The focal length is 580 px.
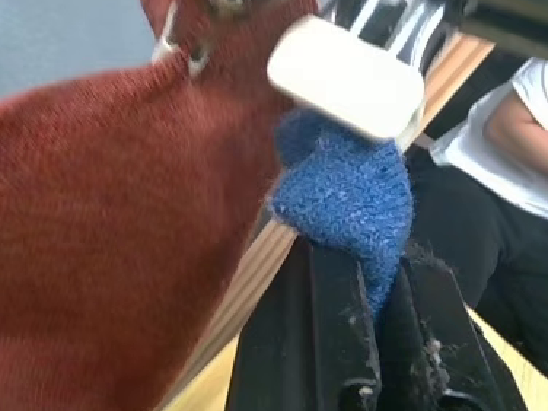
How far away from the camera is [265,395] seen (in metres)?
0.062

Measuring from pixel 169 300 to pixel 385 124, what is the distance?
0.063m

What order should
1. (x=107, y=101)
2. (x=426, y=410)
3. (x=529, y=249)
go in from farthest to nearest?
(x=529, y=249) → (x=107, y=101) → (x=426, y=410)

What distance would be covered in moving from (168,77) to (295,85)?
33mm

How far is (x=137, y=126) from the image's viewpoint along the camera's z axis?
10.8 centimetres

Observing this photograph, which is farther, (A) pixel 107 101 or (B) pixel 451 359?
(A) pixel 107 101

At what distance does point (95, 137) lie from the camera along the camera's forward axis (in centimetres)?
10.7

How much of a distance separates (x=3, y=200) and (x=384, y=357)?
0.072m

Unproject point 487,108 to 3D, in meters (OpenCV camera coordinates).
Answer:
(0.359, -0.163, 0.954)

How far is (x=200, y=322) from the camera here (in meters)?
0.124

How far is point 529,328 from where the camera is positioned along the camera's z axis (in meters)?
0.907

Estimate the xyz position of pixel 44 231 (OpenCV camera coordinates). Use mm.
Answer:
(-43, 5, 109)

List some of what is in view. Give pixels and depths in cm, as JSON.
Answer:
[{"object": "blue sock", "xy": [340, 193], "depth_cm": 7.7}, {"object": "brick red sock", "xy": [28, 265], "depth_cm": 11.1}]

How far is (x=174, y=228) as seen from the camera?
115mm

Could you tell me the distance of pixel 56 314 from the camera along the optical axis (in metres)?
0.118

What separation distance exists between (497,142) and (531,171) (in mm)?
75

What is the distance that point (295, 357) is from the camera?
0.064 metres

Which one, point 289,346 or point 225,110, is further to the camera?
point 225,110
